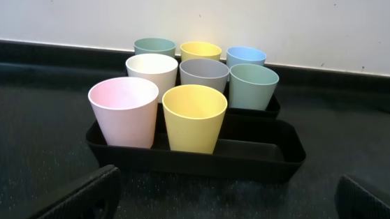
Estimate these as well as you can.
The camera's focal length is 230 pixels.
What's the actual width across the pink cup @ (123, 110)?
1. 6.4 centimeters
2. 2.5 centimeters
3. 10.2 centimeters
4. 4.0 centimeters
1

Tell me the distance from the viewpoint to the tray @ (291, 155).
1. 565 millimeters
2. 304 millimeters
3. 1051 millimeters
2

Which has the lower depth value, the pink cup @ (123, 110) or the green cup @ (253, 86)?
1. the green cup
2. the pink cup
2

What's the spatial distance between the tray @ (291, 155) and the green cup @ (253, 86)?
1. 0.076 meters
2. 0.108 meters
2

